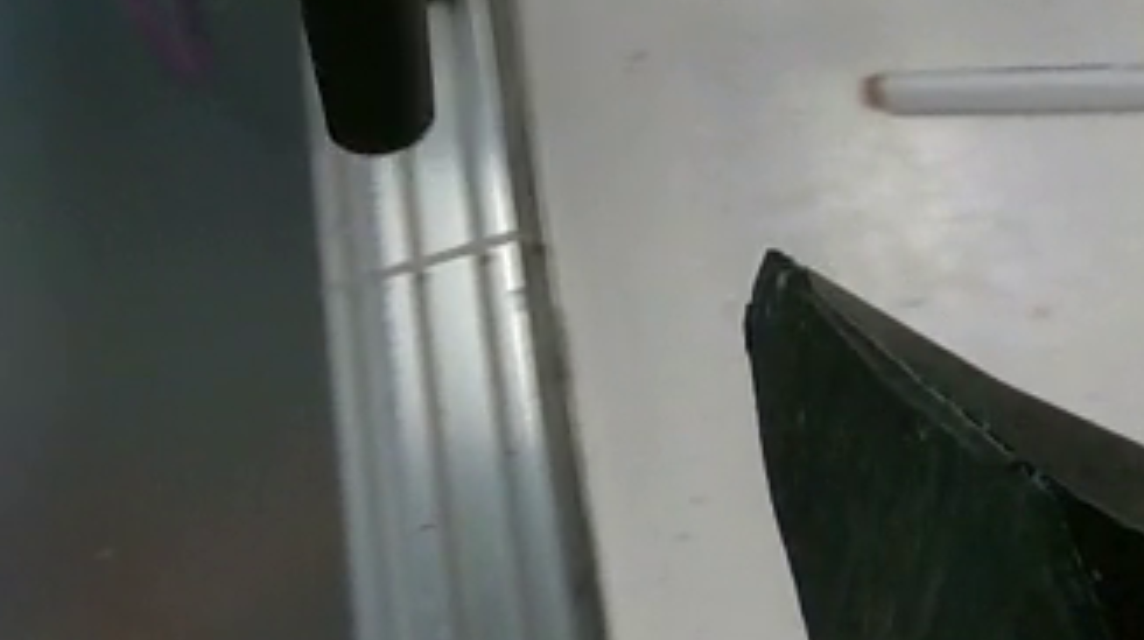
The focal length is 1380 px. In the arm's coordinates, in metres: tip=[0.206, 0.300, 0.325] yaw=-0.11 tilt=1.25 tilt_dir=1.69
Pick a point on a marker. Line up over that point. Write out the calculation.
Marker: at (1100, 89)
Spot straight below the gripper: (1041, 449)
Error right in the picture: about 0.030 m
Error up in the picture: about 0.102 m
Picture right, in the arm's axes = (cos(yaw), sin(yaw)) = (cos(-0.11), sin(-0.11)) = (0.994, -0.110)
Picture up, in the arm's axes = (-sin(yaw), cos(yaw)) = (0.110, 0.994)
Move = error right * picture right + error up * picture up = 0.030 * (0.994, -0.110) + 0.102 * (0.110, 0.994) = (0.041, 0.098) m
New position = tip + move = (0.206, 0.300) + (0.041, 0.098) = (0.247, 0.398) m
Distance to move = sqrt(0.041^2 + 0.098^2) = 0.106 m
Lined up to begin with (within 0.02 m)? 0.106 >= 0.02, so no
